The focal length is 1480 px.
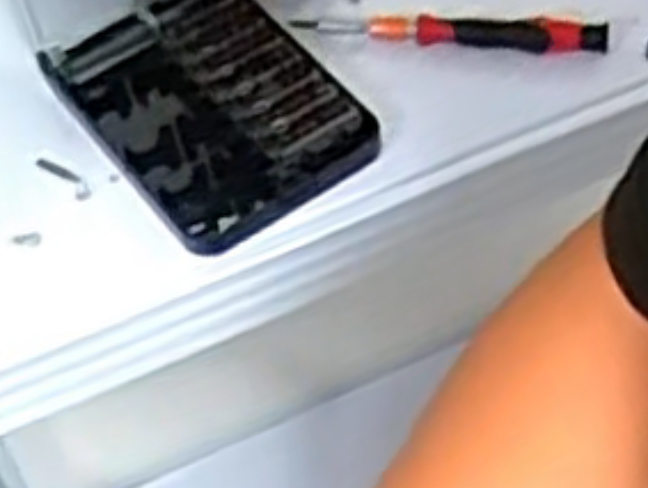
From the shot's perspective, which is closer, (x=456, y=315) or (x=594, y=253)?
(x=594, y=253)

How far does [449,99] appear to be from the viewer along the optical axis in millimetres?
728

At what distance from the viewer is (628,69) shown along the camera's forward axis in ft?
2.409

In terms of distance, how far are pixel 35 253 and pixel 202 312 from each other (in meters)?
0.083

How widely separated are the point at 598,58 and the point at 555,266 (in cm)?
31.8

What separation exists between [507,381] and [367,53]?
0.343 metres

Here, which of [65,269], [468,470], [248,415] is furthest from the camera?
[248,415]

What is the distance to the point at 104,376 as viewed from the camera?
2.296 ft

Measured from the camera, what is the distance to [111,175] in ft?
2.363

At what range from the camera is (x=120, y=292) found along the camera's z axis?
2.237 feet

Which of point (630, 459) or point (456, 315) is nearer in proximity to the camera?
point (630, 459)

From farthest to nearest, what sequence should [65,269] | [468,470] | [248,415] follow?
[248,415], [65,269], [468,470]

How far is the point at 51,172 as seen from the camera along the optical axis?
2.385ft

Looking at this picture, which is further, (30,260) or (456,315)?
(456,315)

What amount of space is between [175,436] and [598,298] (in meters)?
1.067

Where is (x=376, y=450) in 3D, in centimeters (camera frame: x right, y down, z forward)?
(5.6, 21.6, 157.8)

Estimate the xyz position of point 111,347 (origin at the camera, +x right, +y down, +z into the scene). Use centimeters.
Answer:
(-9.7, 4.7, 68.8)

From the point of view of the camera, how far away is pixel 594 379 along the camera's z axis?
429 millimetres

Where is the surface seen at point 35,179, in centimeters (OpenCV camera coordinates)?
(-13.9, -3.1, 72.6)

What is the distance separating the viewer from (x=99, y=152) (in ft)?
2.389

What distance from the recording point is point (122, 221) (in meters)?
0.706

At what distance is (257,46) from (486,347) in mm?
337

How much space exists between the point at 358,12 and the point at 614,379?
1.270ft
